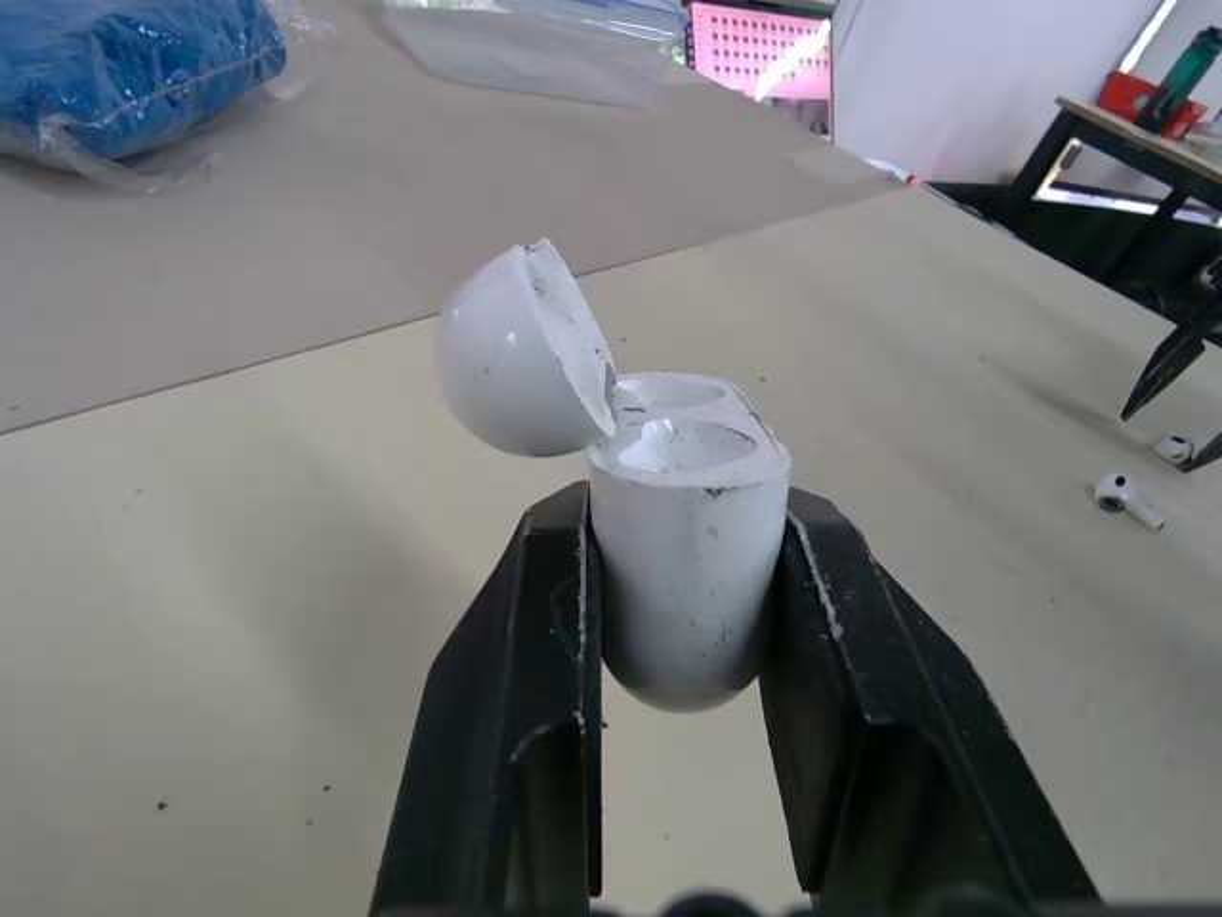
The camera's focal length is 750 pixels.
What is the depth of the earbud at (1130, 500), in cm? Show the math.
Actual size ≈ 3.1 cm
Opposite edges: (1098, 484), (1161, 516)
Size in the image = sqrt((1161 - 1098)^2 + (516 - 484)^2) = 71 px
Distance from the camera = focal length * actual size / size in the image = 750 * 3.1 / 71 = 32.7 cm
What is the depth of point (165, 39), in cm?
27.9
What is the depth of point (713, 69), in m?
0.96
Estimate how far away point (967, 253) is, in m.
0.55
